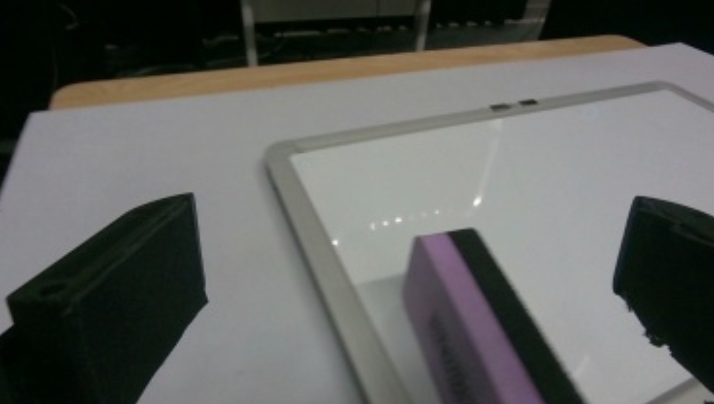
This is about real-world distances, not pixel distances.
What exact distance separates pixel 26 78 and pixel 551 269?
1.533 m

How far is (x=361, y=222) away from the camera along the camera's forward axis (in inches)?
10.33

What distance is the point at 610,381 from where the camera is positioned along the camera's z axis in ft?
0.632

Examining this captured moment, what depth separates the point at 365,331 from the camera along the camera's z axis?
20.1cm

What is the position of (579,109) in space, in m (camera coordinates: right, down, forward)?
(0.212, -0.088, 0.393)

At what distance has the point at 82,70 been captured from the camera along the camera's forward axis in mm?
1419

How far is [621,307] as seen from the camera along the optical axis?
223 mm

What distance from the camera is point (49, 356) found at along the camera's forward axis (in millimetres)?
59

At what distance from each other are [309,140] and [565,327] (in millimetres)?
213

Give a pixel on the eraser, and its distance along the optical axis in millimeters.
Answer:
(472, 348), 149 millimeters

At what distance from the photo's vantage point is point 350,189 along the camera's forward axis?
0.285 meters

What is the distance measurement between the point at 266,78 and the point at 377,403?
0.372m

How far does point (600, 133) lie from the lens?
0.364 metres

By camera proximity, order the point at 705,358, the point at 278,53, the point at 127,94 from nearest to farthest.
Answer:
the point at 705,358
the point at 127,94
the point at 278,53

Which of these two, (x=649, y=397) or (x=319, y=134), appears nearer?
(x=649, y=397)

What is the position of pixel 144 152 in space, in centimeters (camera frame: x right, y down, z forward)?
(-15.7, -3.7, 31.5)

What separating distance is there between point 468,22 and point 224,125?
7.363ft

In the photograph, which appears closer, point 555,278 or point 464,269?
point 464,269
